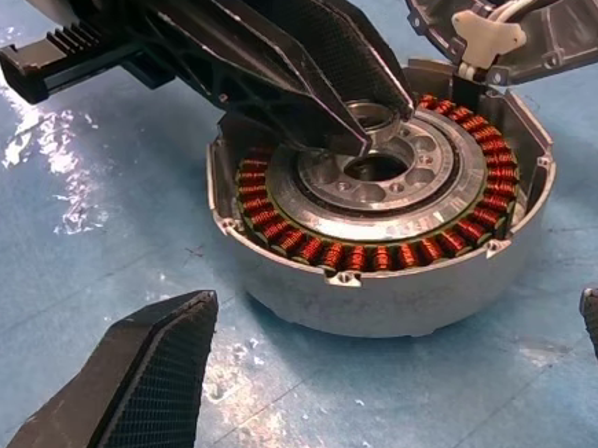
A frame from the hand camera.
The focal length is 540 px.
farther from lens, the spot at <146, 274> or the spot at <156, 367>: The spot at <146, 274>
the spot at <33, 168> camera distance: 0.220m
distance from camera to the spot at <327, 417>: 0.134m
